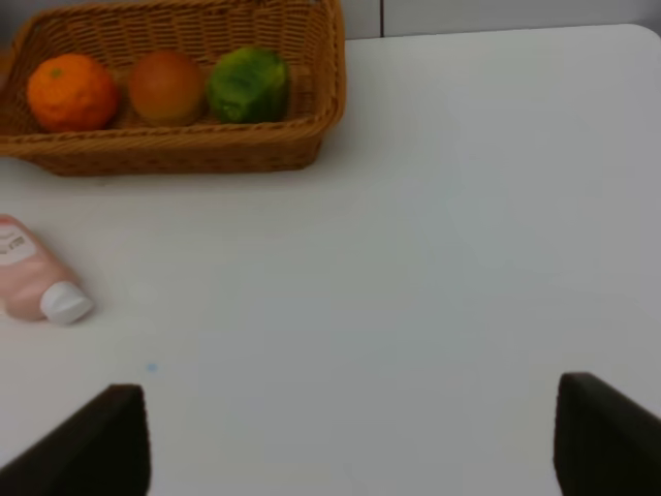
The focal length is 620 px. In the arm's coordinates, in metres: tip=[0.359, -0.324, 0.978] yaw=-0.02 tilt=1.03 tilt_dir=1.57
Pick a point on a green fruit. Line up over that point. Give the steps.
Green fruit: pixel (249, 82)
Going straight down, the gripper lands: below the image
Gap right in the image ≈ -0.072 m
Gap up in the image ≈ 0.354 m
Image right, in the arm's axes = (cos(yaw), sin(yaw)) = (cos(-0.02), sin(-0.02)) = (1.000, -0.020)
Image up, in the arm's axes = (-sin(yaw), cos(yaw)) = (0.020, 1.000)
Move = gap right × image right + gap up × image up = -0.072 × (1.000, -0.020) + 0.354 × (0.020, 1.000) = (-0.065, 0.355) m
Goal = tip + move = (0.359, -0.324) + (-0.065, 0.355) = (0.294, 0.031) m
Distance to move = √((-0.065)² + 0.355²) = 0.361 m
Lined up before moving (within 0.02 m)? 0.361 ≥ 0.02, so no
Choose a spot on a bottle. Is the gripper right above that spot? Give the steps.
Bottle: pixel (39, 289)
Going straight down, the gripper lands: below the image
Gap right in the image ≈ -0.207 m
Gap up in the image ≈ 0.187 m
Image right, in the arm's axes = (cos(yaw), sin(yaw)) = (cos(-0.02), sin(-0.02)) = (1.000, -0.020)
Image up, in the arm's axes = (-sin(yaw), cos(yaw)) = (0.020, 1.000)
Move = gap right × image right + gap up × image up = -0.207 × (1.000, -0.020) + 0.187 × (0.020, 1.000) = (-0.203, 0.191) m
Goal = tip + move = (0.359, -0.324) + (-0.203, 0.191) = (0.156, -0.133) m
Distance to move = √((-0.203)² + 0.191²) = 0.279 m
Lined up (within 0.02 m)? 0.279 ≥ 0.02, so no
